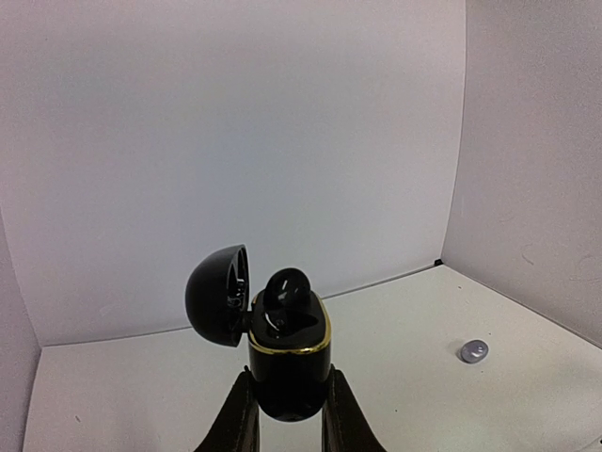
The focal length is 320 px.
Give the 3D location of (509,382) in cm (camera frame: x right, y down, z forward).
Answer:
(40.3, 30.1, 44.5)

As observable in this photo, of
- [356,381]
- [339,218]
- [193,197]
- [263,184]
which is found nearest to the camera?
[356,381]

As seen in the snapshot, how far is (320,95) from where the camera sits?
24.10 inches

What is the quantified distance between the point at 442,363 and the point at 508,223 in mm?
494

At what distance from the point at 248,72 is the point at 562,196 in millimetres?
806

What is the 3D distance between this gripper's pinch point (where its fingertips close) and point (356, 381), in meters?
0.47

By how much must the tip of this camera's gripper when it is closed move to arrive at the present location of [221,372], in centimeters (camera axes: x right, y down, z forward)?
(-12.1, 20.7, 40.3)

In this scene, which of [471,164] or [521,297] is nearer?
[521,297]

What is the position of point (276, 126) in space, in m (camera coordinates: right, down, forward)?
(-0.031, -0.178, 0.590)

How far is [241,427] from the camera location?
0.07 m

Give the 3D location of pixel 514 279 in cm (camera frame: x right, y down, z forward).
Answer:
(64.4, 17.1, 76.4)

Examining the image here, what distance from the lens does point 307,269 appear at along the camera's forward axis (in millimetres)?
733

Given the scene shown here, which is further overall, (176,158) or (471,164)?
(471,164)

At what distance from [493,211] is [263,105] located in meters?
0.72

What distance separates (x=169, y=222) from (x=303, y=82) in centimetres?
36.8

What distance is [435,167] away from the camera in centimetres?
85.0

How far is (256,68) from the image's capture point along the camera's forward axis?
53.4cm

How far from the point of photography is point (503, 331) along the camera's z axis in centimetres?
59.9

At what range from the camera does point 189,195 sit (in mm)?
553

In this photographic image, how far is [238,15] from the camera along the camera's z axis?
48.4cm

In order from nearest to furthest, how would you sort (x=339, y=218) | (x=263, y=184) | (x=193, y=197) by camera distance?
(x=193, y=197) < (x=263, y=184) < (x=339, y=218)

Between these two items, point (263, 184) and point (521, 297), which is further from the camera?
point (521, 297)

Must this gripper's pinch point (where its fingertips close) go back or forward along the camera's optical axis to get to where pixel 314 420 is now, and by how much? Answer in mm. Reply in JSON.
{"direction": "forward", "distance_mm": 316}

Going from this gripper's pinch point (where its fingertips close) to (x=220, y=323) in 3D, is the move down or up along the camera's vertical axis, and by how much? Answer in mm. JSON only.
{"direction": "up", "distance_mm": 22}

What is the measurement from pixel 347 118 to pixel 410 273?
0.53 meters

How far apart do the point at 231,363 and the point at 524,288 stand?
2.634 ft

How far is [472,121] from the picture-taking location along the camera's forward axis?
832 mm
